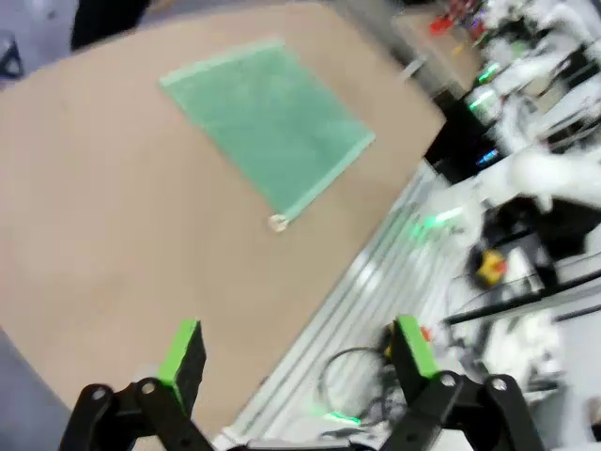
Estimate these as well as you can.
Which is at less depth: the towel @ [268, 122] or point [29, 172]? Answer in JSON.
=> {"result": "point [29, 172]"}
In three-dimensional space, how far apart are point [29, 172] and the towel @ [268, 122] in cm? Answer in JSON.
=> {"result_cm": 41.3}
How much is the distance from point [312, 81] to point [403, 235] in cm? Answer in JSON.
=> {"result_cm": 46.3}
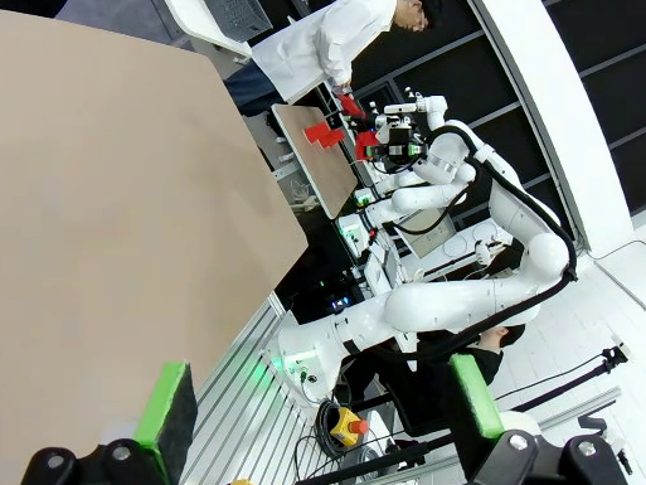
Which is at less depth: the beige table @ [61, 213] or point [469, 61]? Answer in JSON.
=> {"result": "beige table @ [61, 213]"}
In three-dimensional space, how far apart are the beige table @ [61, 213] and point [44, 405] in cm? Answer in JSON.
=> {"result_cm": 22.3}
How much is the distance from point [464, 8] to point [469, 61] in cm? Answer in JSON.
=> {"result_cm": 46.8}
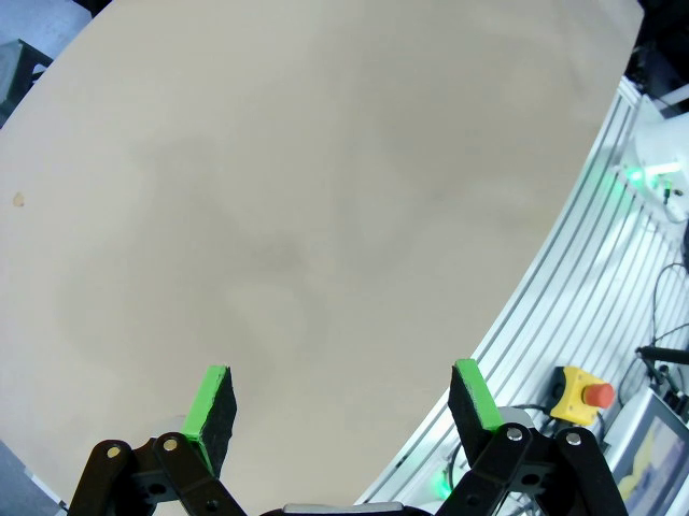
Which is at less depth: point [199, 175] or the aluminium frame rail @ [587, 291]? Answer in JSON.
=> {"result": "point [199, 175]"}
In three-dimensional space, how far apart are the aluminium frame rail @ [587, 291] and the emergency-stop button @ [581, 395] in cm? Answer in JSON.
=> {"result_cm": 17.4}
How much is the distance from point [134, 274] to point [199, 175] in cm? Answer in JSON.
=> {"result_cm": 11.5}
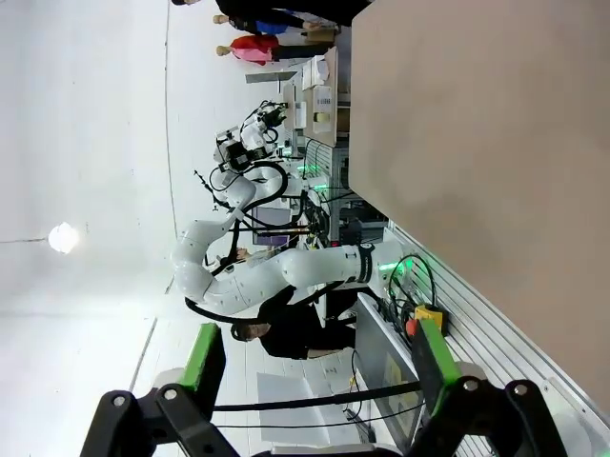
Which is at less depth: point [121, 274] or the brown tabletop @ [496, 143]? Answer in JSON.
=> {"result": "brown tabletop @ [496, 143]"}
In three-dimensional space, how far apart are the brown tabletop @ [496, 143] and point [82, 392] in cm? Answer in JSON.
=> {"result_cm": 278.4}
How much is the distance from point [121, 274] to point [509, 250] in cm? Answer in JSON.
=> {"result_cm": 432.9}
